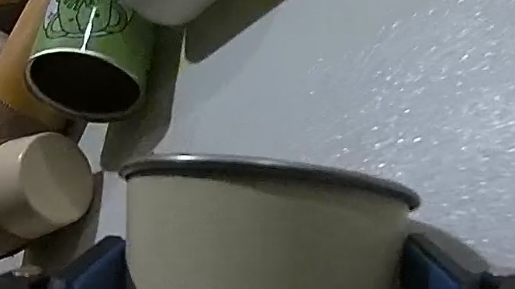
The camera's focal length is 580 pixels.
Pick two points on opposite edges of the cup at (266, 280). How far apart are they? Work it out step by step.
Actual size: about 5.8 cm
Opposite edges: (129, 284), (394, 277)
Apparent size = sqrt((394 - 129)^2 + (284 - 277)^2) = 265 px
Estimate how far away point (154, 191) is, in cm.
11.6
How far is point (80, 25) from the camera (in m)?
0.311
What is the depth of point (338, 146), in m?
0.215
